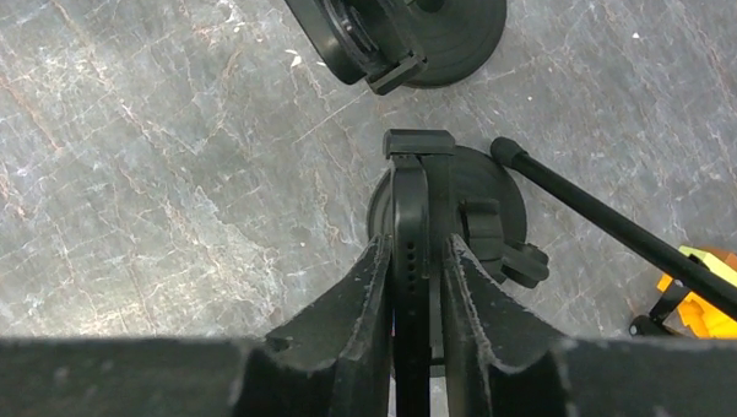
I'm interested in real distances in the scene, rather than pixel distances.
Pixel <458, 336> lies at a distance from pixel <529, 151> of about 306 millimeters.
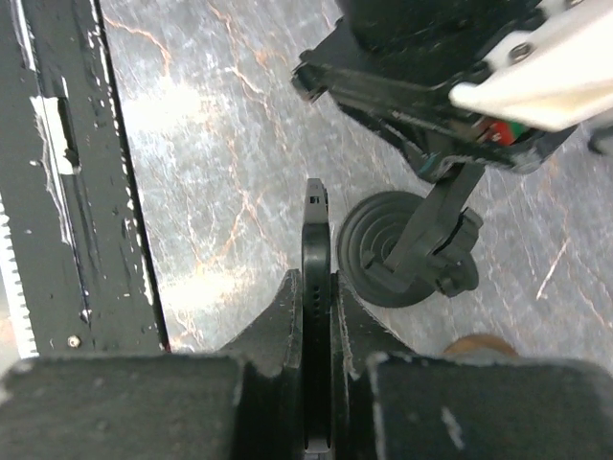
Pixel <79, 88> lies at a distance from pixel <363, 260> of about 306 millimeters.
